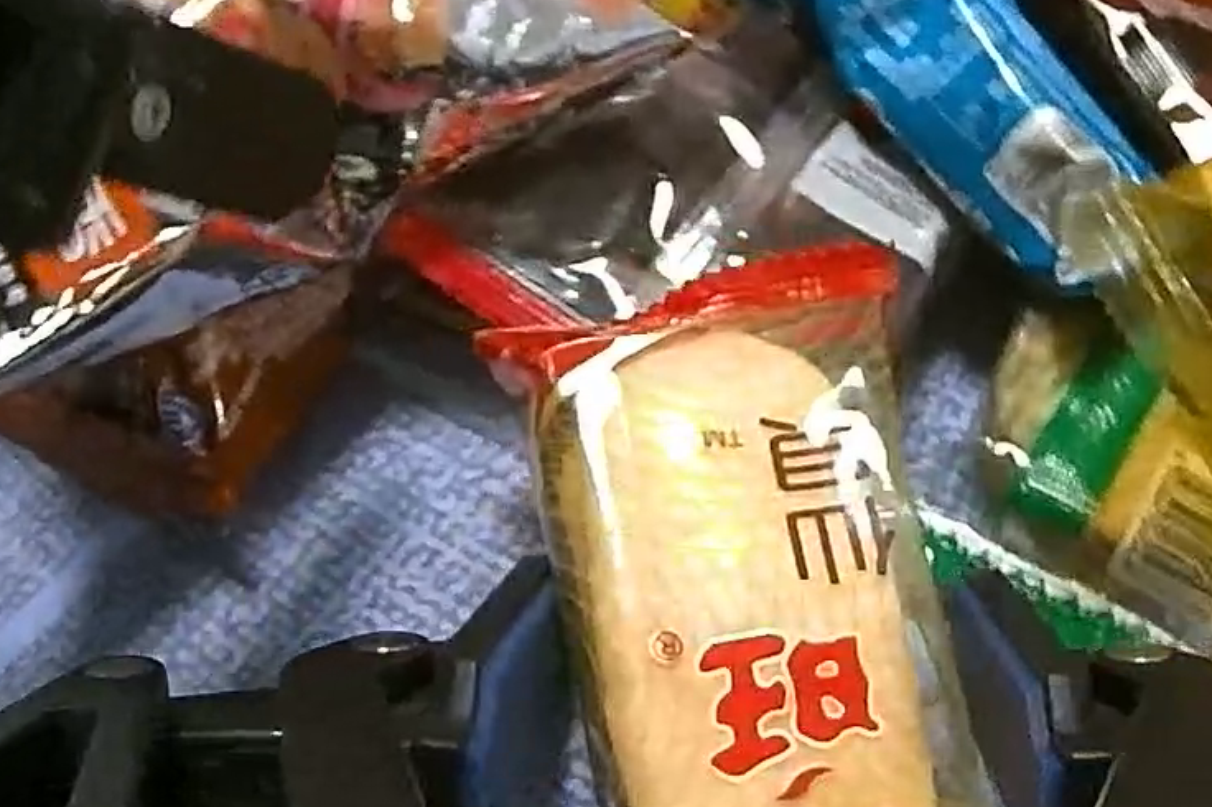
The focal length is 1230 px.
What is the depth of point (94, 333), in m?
0.14
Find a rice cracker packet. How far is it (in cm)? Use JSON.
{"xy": [746, 595], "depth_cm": 11.9}
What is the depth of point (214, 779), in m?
0.08
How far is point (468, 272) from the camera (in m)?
0.17
